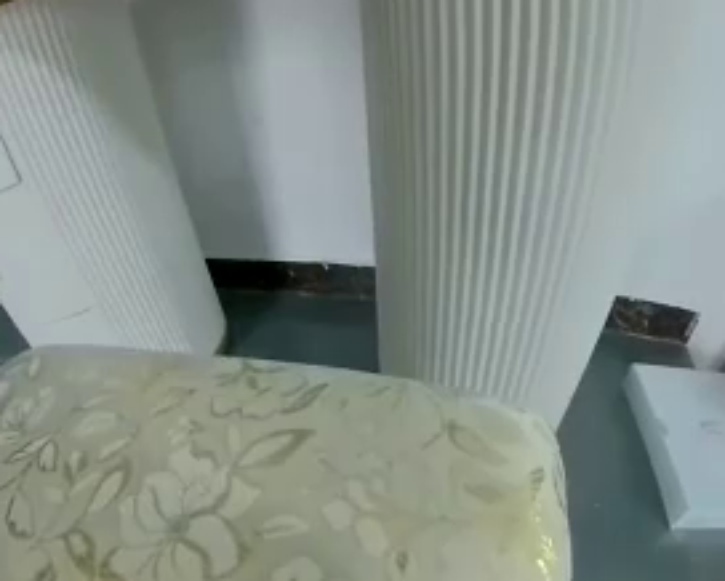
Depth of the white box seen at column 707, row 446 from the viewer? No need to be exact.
around 53 cm
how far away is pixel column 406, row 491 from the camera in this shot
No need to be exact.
around 12 cm
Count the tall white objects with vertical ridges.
Two
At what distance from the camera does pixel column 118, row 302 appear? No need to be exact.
around 63 cm
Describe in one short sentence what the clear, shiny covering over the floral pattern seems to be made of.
It seems to be made of transparent plastic.
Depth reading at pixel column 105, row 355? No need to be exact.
around 20 cm
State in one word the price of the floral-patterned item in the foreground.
Unknown
